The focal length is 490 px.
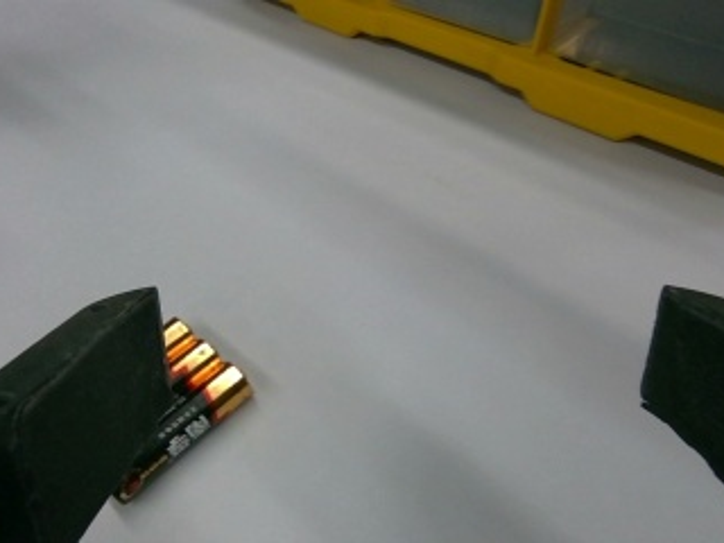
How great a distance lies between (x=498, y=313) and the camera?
0.18m

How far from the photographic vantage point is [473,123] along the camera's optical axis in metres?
0.27

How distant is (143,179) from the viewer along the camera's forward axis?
0.798 ft

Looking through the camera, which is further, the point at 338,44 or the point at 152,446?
the point at 338,44

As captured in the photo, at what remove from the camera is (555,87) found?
257mm

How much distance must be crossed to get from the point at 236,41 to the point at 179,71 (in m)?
0.05

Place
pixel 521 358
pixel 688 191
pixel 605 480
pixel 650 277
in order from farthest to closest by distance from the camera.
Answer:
pixel 688 191 > pixel 650 277 > pixel 521 358 > pixel 605 480

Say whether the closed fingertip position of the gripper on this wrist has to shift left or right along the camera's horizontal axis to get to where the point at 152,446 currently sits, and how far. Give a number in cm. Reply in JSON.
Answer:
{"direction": "left", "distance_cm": 7.1}

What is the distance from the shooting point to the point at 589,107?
0.25 meters

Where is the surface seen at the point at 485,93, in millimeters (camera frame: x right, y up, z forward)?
(72, 104, 287)

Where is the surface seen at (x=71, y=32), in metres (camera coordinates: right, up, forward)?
(-0.217, 0.178, 0.363)

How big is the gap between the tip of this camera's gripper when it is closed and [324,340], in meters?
0.07

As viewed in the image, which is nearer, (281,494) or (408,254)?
(281,494)

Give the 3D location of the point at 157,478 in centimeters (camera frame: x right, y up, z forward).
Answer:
(-6.2, -6.3, 14.8)

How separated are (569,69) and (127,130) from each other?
24.1cm

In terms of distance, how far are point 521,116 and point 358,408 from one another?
19.2cm

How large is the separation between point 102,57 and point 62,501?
0.35 meters

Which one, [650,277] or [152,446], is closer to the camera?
[152,446]

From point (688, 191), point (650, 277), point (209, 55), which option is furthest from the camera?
point (209, 55)

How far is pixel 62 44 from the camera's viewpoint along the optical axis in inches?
13.75

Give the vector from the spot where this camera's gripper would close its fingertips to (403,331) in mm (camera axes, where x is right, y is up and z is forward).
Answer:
(7, -15, 67)

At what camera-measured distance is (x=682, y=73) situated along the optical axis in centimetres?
22.7

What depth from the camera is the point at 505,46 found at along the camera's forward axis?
27.4 cm

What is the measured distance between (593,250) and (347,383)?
0.12 m

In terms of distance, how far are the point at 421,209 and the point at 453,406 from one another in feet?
0.31

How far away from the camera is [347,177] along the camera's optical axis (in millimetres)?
239

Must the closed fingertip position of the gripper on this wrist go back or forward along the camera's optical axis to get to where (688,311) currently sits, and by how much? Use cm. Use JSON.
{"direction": "back", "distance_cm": 3.2}
